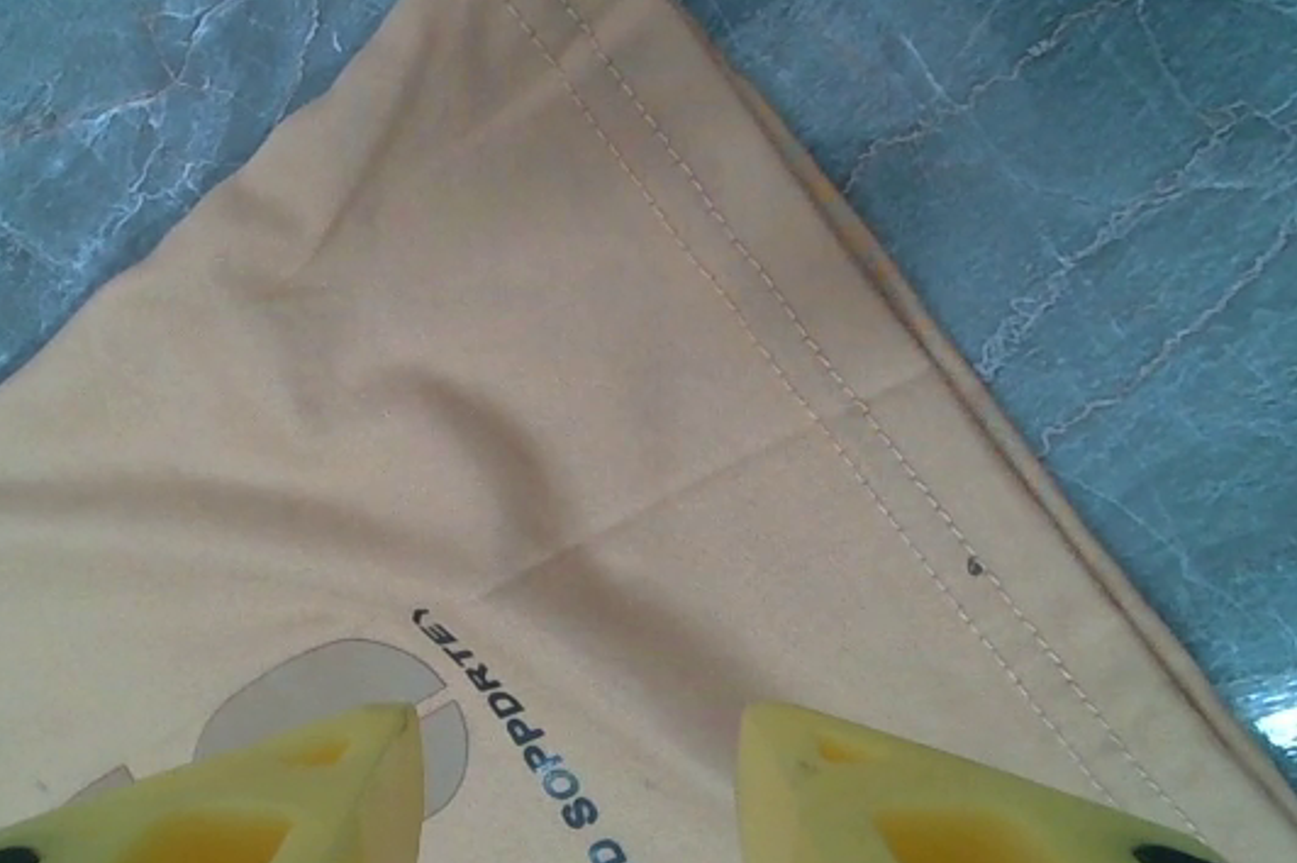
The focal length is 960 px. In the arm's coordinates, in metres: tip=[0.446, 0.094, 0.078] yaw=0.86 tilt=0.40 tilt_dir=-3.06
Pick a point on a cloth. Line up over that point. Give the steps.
Cloth: at (508, 410)
Going straight down, the gripper lands at: (684, 553)
Gap right in the picture ≈ -0.028 m
Gap up in the picture ≈ 0.022 m
Picture right, in the arm's axes = (cos(yaw), sin(yaw)) = (cos(0.86), sin(0.86)) = (0.652, 0.758)
Picture up, in the arm's axes = (-sin(yaw), cos(yaw)) = (-0.758, 0.652)
Move = gap right × picture right + gap up × picture up = -0.028 × (0.652, 0.758) + 0.022 × (-0.758, 0.652) = (-0.035, -0.007) m
Goal = tip + move = (0.446, 0.094) + (-0.035, -0.007) = (0.411, 0.087) m
Length of the move = √((-0.035)² + (-0.007)²) = 0.036 m
Lined up already (within 0.02 m)? 0.036 ≥ 0.02, so no
